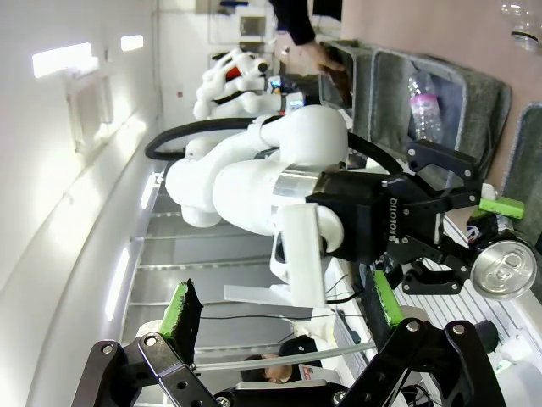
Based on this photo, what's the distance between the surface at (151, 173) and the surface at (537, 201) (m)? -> 4.8
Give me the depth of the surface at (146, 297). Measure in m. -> 3.2
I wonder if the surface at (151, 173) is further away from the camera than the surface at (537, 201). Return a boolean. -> true
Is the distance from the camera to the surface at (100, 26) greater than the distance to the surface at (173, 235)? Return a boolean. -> false
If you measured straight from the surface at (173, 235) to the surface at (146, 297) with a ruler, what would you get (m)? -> 1.0
